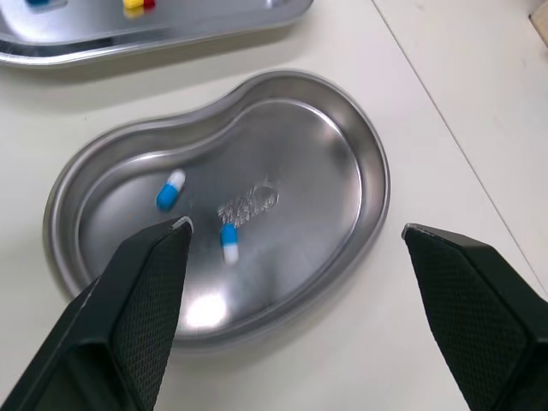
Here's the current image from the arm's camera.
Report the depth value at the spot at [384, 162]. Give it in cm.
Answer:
19.0 cm
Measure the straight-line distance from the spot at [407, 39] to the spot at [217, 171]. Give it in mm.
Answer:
197 mm
